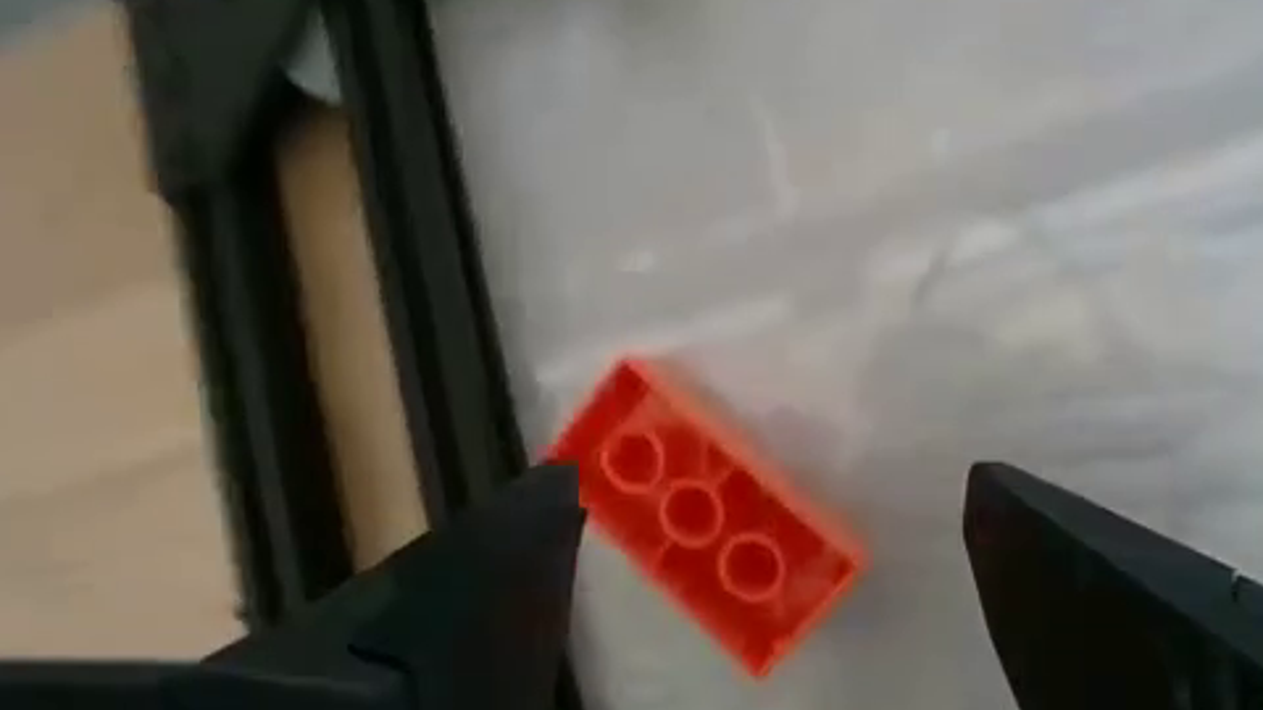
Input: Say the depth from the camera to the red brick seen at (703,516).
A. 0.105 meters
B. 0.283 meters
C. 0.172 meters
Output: C.
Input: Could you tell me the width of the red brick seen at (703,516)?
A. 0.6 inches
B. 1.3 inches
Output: B.
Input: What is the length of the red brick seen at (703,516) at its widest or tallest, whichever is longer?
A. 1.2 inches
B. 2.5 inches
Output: B.
